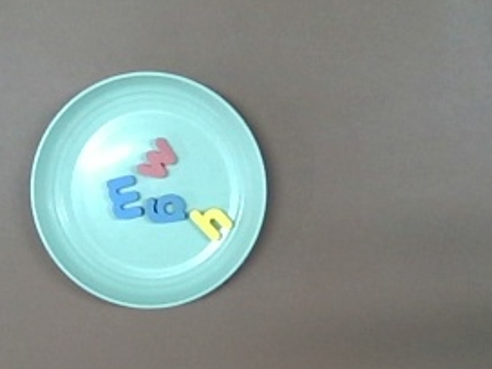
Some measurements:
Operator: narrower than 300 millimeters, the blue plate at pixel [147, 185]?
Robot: Yes
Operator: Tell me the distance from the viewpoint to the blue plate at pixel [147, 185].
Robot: 61.1 centimeters or so.
